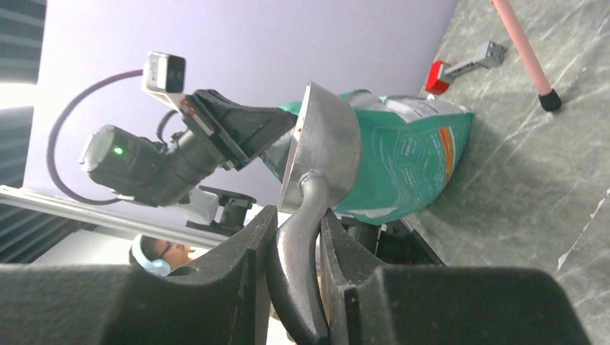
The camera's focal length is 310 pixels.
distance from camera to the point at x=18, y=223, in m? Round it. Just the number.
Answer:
2.75
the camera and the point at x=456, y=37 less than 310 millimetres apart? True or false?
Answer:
false
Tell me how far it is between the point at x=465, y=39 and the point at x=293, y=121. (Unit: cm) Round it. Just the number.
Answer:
49
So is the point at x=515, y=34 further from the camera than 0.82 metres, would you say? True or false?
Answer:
false
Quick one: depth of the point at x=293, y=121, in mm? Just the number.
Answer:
362
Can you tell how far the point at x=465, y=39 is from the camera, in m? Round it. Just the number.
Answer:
0.64
